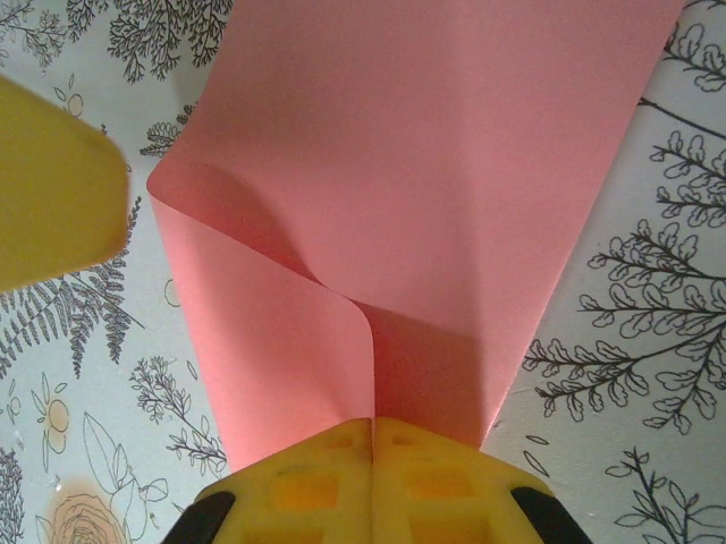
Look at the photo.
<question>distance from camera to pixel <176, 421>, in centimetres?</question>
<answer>About 12.1 centimetres.</answer>
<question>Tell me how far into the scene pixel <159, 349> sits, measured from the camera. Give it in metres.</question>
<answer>Estimated at 0.124 metres.</answer>
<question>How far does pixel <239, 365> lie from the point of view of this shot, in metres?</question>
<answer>0.110 metres.</answer>
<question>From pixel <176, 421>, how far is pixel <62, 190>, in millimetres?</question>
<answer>Straight line: 88 millimetres.</answer>
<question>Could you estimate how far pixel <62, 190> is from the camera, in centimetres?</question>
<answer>About 5.0 centimetres.</answer>
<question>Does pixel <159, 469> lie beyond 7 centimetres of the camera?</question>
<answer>Yes</answer>
